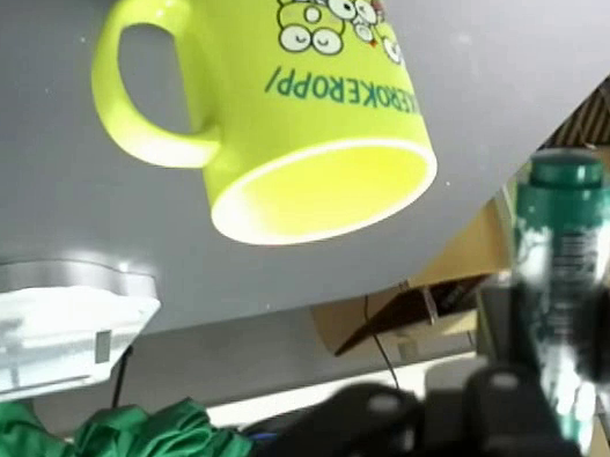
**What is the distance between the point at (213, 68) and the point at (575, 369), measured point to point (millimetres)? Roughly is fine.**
Straight line: 191 mm.

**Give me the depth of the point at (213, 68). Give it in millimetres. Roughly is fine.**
That's 305 mm.

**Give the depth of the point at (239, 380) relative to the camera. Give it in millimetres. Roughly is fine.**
About 2316 mm from the camera.

